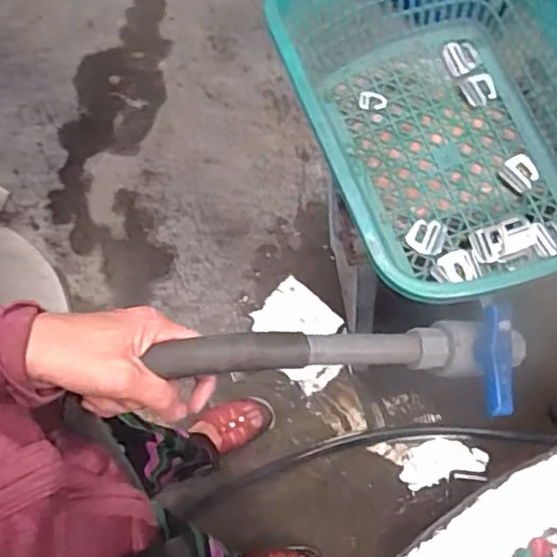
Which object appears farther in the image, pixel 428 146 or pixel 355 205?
pixel 428 146

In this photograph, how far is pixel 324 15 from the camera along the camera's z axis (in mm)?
828

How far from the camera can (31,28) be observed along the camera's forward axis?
1.76 metres

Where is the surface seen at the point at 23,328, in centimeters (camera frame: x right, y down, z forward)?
(-14.2, 3.0, 37.1)

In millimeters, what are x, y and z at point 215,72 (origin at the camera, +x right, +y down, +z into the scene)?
(-149, -516, 1693)

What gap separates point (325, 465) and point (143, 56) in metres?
1.14

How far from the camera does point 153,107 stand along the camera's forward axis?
1.66 m

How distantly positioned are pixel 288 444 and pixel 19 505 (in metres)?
1.08

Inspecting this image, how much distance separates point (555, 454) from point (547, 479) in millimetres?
20

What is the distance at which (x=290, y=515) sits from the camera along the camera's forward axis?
1.31 meters

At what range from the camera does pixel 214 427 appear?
4.347 feet

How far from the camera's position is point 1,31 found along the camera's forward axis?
1764 mm

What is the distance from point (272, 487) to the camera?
52.31 inches

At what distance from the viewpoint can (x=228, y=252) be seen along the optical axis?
1.54 meters

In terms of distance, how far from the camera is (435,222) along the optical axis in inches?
31.37

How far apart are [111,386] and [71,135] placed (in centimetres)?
143.1

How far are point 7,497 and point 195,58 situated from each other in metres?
1.59

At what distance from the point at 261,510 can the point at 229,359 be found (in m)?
1.04

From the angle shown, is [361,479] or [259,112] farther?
[259,112]

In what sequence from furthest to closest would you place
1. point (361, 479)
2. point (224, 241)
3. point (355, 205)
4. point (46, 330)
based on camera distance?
point (224, 241)
point (361, 479)
point (355, 205)
point (46, 330)

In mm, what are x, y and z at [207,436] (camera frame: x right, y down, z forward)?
(-146, 337, 1302)

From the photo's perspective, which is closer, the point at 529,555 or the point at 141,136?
the point at 529,555

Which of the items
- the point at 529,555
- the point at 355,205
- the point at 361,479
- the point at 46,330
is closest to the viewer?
the point at 46,330
